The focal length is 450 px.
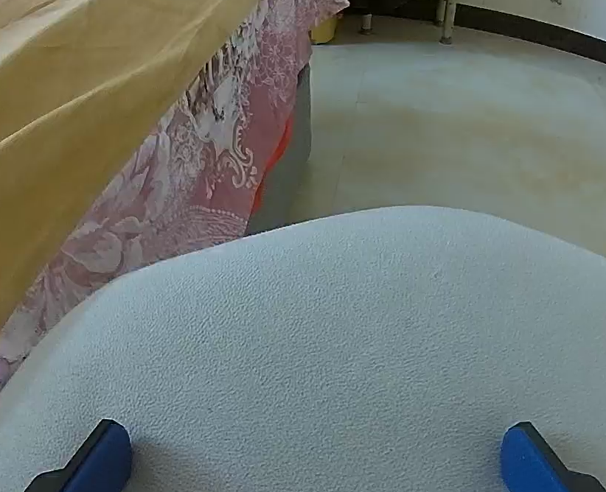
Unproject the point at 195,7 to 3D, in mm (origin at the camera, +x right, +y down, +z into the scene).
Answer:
(-81, -182, 302)

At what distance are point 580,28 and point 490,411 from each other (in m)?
1.902

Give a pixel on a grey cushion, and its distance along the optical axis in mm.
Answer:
(357, 371), 116 mm

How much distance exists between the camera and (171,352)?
0.123 m

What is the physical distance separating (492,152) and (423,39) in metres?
0.720

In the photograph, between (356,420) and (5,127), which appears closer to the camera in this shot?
(356,420)

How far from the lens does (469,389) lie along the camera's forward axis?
11.0 centimetres

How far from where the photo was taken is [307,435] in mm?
104

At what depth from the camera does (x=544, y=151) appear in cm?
98.8

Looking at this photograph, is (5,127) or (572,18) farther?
(572,18)

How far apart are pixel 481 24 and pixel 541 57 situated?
25.9 centimetres

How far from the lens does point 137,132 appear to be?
0.222 metres

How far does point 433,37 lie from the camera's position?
1.481 m

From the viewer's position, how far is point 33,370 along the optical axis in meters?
0.121

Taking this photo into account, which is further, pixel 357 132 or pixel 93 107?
pixel 357 132

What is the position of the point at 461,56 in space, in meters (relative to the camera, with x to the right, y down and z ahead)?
(0.521, -0.652, 1.366)

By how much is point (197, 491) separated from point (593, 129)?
136.6 cm

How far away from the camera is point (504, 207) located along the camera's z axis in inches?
33.33
